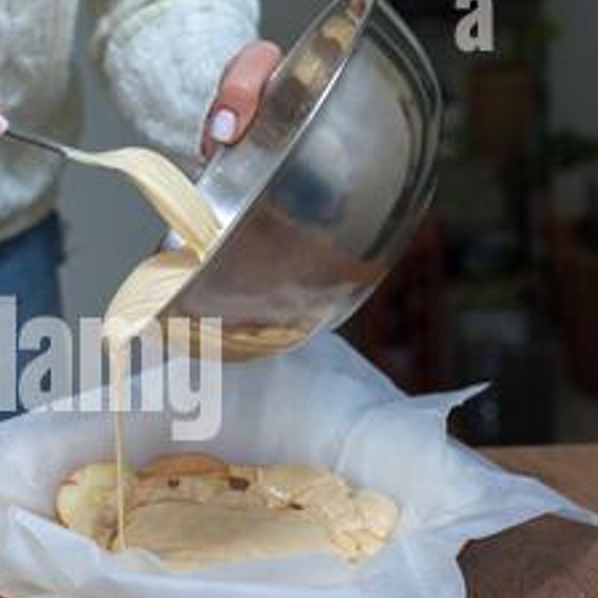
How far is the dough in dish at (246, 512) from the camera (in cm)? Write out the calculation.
Opposite edges: (55, 509), (397, 509)
True span ≈ 19.9 cm
Span in the image = 397 - 55 = 342 px
Focal length ≈ 1820 px
Distance from the camera = focal length · true span / span in the image = 1820 · 19.9 / 342 = 105.9 cm
